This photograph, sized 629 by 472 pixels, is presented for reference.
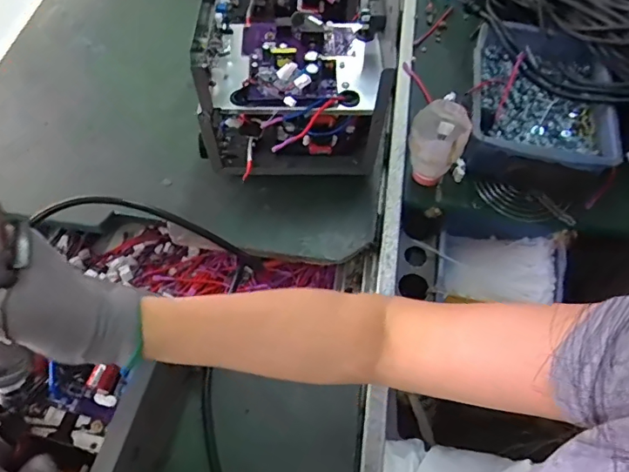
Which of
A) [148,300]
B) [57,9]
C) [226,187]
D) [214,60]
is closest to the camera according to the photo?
[148,300]

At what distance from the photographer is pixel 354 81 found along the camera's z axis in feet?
1.983

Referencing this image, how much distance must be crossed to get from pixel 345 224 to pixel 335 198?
38 mm

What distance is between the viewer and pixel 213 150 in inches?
24.46

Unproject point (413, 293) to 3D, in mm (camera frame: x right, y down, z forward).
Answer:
(130, 76, 661)

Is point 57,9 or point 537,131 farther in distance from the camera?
point 57,9

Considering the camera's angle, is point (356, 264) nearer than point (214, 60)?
No

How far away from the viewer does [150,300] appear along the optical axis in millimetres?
354

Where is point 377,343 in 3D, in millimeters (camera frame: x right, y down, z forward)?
(48, 83, 386)

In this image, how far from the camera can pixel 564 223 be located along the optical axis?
66.2 centimetres

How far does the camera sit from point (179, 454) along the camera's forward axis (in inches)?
19.57

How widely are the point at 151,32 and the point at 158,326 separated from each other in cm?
69.7

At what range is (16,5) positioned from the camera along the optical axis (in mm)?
837

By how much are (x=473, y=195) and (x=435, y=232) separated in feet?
0.232

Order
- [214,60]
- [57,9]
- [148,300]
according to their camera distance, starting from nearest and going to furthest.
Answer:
[148,300] → [214,60] → [57,9]

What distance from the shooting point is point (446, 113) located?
62.0 centimetres

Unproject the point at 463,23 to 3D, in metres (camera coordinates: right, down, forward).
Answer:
(0.242, -0.347, 0.818)

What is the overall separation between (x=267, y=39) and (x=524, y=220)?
0.401 m

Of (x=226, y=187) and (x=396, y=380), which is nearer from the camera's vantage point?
(x=396, y=380)

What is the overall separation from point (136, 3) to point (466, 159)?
666 mm

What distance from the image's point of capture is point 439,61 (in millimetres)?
789

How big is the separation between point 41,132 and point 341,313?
0.529 metres

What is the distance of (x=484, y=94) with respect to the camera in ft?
2.271
